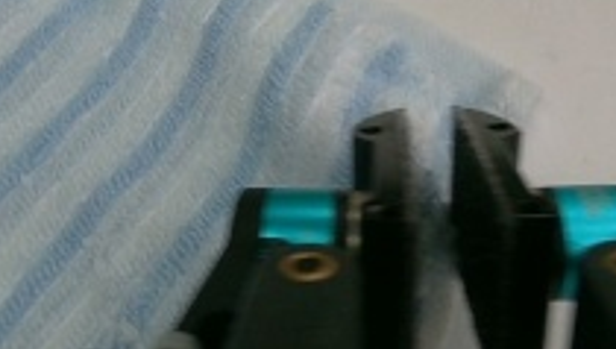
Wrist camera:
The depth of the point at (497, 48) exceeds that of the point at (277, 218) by 5.9 centimeters.
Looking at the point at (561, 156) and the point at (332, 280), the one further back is the point at (561, 156).
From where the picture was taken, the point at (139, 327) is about 10.7 centimeters away.
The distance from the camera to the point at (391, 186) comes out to 8.1 centimeters.
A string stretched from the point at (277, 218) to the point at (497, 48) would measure 8.2 centimeters.
